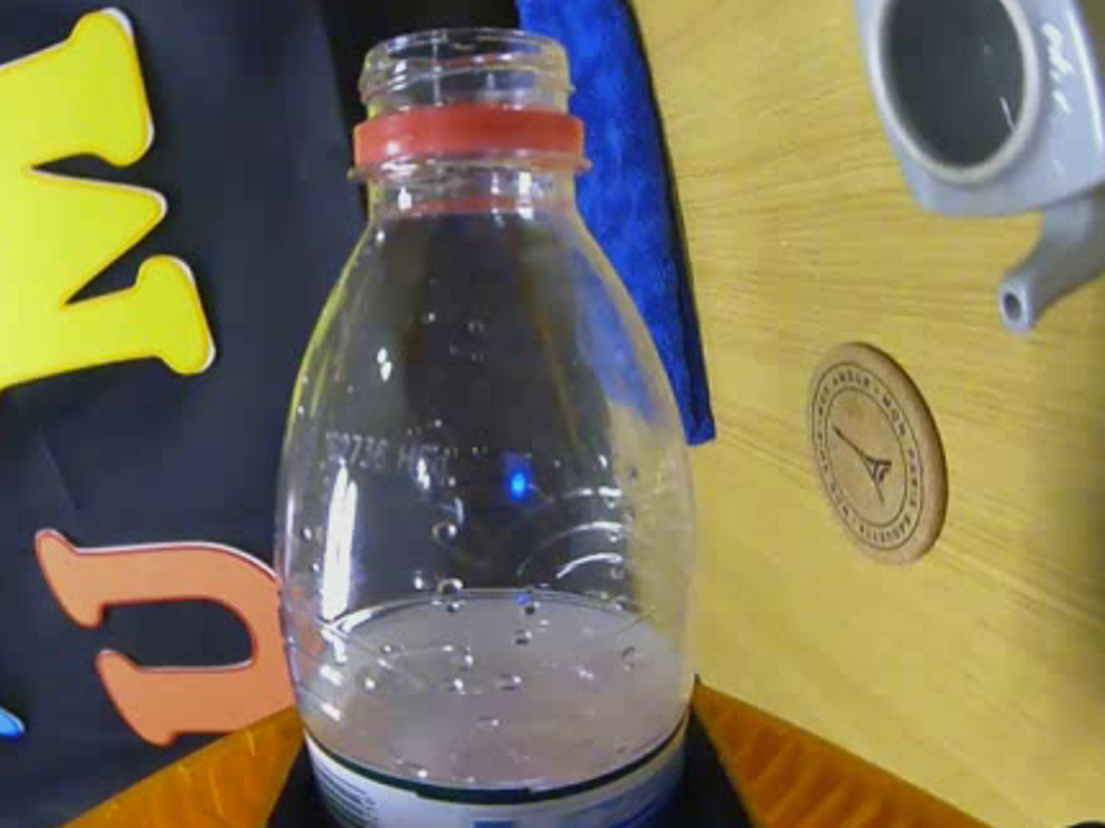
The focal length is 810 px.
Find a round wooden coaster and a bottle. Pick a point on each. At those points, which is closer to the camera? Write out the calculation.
Round wooden coaster: at (872, 425), depth ≈ 35.9 cm
Bottle: at (481, 567), depth ≈ 9.3 cm
Depths: 9.3 < 35.9
Closer to the camera: bottle
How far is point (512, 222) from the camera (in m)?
0.100
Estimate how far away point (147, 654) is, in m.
0.677
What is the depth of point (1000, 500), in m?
0.274
